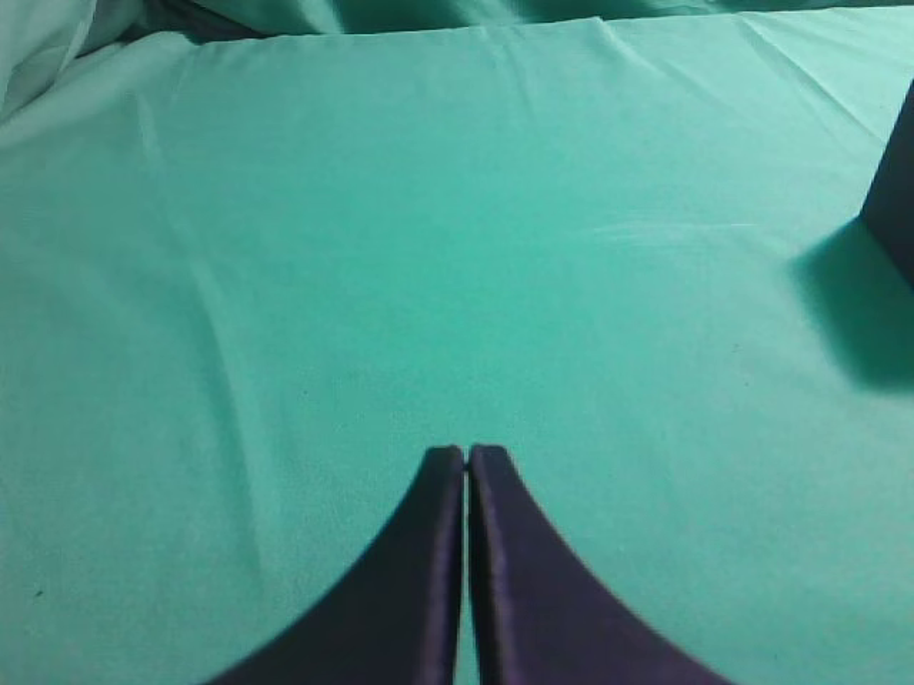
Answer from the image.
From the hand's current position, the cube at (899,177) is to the right.
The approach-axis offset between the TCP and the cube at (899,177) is 24.9 centimeters.
